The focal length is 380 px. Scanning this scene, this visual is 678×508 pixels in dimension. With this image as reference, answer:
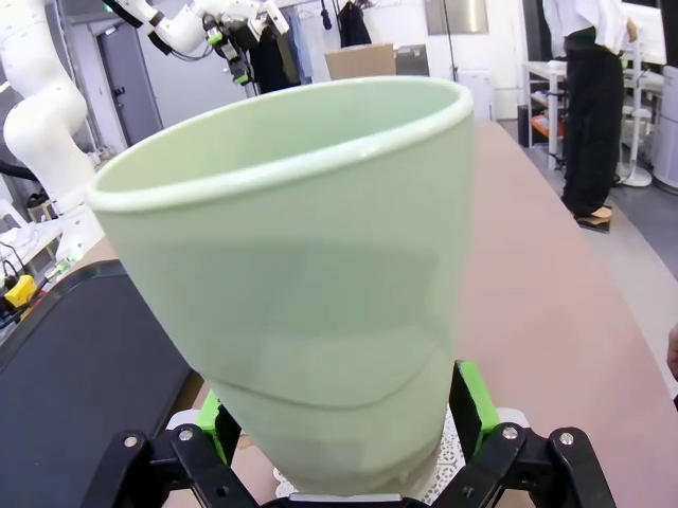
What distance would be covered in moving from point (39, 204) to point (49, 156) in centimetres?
233.6

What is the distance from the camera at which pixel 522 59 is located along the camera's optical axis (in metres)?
3.179

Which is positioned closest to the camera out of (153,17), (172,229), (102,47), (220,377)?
(172,229)

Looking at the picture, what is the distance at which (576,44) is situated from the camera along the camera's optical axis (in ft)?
4.509

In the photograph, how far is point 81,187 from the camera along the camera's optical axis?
58.4 cm

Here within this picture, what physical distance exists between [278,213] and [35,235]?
1.208 metres

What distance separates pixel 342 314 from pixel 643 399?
192mm

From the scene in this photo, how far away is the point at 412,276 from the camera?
64 millimetres

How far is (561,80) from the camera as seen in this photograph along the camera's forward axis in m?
2.066

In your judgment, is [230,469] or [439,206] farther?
[230,469]

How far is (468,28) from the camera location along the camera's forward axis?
307.6 cm

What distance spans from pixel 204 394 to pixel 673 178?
293.5 cm

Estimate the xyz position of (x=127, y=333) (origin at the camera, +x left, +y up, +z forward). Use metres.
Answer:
(0.175, -0.056, 0.273)

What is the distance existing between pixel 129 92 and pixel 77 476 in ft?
15.575

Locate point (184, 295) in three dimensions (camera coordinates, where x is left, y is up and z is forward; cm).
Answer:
(2.7, -0.5, 6.0)

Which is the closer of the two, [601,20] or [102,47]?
[601,20]

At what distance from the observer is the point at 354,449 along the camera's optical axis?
0.090 m

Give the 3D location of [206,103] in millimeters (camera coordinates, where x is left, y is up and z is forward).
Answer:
(1487, 1726, 3696)

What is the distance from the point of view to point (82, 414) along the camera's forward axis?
0.673 ft

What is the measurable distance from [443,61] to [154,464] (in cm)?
393.9

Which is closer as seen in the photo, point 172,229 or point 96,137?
point 172,229

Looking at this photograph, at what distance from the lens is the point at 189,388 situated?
22.1cm

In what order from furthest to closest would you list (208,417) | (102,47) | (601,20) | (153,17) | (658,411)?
(102,47) → (601,20) → (153,17) → (658,411) → (208,417)
